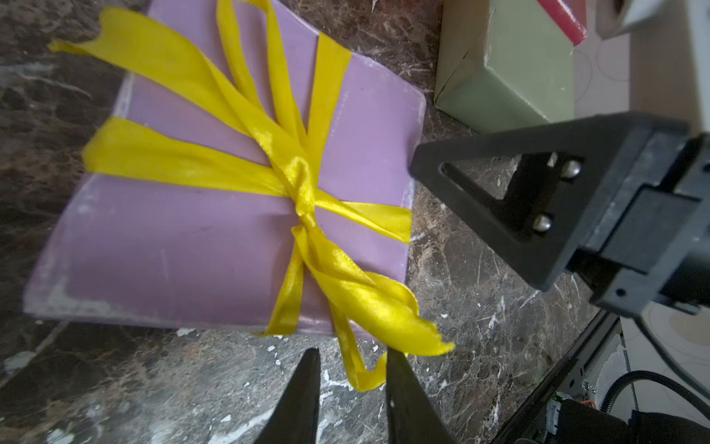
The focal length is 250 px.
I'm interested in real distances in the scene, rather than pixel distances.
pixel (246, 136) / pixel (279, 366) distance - 141 millimetres
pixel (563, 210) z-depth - 96 millimetres
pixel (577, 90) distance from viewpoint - 478 millimetres
